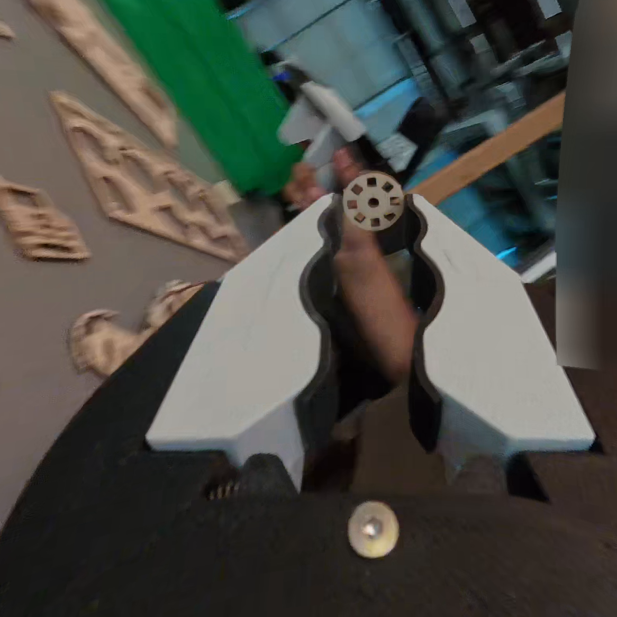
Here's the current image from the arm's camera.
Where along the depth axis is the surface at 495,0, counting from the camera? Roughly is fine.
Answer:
3.62 metres.
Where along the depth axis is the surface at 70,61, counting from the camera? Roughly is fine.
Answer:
0.30 metres.
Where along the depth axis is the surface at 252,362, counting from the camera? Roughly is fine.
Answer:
0.08 metres.
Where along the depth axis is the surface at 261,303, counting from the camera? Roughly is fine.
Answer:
0.09 metres.
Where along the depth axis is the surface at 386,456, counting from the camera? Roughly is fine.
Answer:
0.31 metres.
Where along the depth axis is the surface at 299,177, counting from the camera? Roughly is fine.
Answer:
0.41 metres.
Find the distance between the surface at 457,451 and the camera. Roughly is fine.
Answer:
That's 0.07 metres.
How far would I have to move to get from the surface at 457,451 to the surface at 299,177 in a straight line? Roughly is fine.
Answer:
Looks like 0.37 metres.
